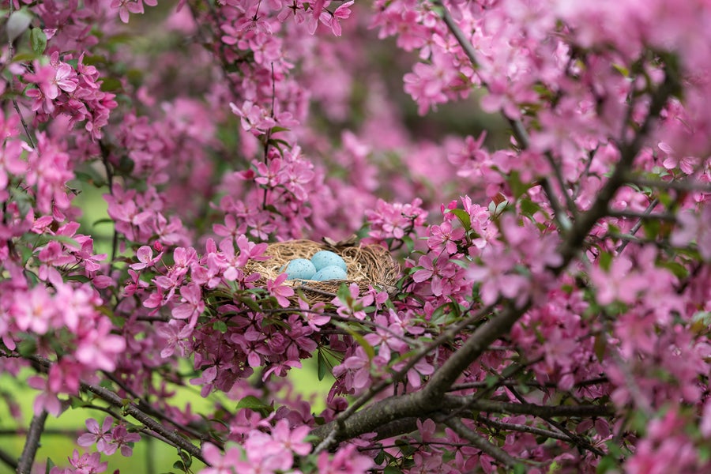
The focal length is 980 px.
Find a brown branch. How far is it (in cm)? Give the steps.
Pixel: (132, 411)
Endpoints: (32, 355), (208, 463)
Apparent span = √((208 − 32)² + (463 − 355)²) = 206 px
Real span ≈ 17.0 cm
Depth = focal length × real span / apparent span = 980 × 17.0 / 206 = 80.9 cm
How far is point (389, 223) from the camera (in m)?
0.940
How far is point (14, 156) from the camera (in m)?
0.692
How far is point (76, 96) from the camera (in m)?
0.838
